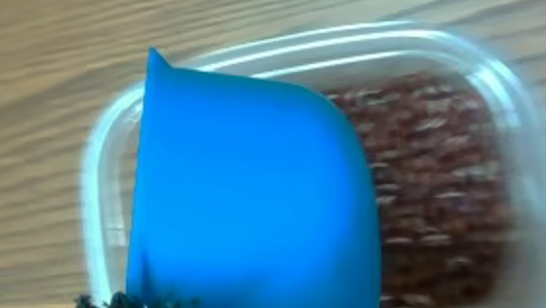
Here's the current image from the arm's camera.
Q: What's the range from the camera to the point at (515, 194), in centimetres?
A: Looks like 22.1 centimetres.
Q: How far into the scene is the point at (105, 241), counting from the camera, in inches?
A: Depth: 9.2 inches.
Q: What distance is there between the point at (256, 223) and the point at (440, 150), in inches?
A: It's about 5.9 inches.
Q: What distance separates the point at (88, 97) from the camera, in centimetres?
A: Looks like 31.7 centimetres.
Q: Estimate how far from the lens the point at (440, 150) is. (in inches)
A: Somewhere near 9.6 inches.
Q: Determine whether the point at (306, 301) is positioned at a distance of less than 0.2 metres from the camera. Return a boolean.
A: true
